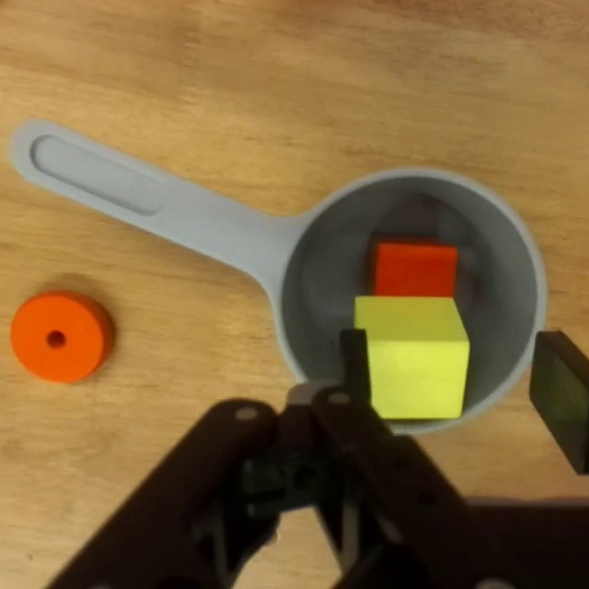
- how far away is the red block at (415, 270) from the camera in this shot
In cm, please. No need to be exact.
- 21 centimetres
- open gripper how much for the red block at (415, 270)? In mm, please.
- 19 millimetres
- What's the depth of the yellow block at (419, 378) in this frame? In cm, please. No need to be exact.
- 19 centimetres
